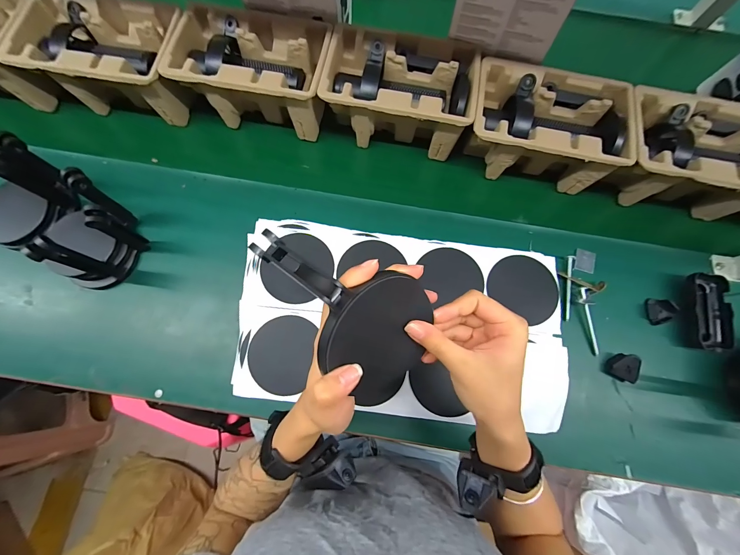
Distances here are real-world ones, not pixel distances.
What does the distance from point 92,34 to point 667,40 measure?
42.71 inches

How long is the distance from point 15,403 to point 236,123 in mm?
1226

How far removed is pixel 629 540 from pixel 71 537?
148.5 cm

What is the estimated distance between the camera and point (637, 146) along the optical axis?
422 millimetres

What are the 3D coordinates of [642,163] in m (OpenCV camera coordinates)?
(0.373, -0.155, 0.425)

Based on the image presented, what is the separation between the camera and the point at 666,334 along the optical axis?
0.46m

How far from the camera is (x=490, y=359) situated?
24.0 cm

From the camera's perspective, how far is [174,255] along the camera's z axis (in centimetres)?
48.5

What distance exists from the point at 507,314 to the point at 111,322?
52.1 centimetres

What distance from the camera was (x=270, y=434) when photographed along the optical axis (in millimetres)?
304

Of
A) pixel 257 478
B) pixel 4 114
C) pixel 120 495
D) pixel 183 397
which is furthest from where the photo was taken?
pixel 120 495

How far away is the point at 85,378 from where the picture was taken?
422 millimetres

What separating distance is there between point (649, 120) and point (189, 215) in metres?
0.72

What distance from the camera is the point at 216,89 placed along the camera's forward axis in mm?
462

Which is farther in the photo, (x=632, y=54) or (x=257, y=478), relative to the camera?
(x=632, y=54)

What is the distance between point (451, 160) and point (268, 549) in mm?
564

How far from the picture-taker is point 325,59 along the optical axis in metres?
0.45

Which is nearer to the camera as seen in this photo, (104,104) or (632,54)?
(104,104)

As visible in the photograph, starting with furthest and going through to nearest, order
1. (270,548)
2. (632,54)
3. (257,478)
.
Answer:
1. (632,54)
2. (257,478)
3. (270,548)

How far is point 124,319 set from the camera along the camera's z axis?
45.0cm

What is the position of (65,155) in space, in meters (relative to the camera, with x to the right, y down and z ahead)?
(-0.465, -0.187, 0.475)

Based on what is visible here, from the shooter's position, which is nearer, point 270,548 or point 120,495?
point 270,548

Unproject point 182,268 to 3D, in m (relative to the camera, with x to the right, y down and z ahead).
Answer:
(-0.288, -0.014, 0.477)
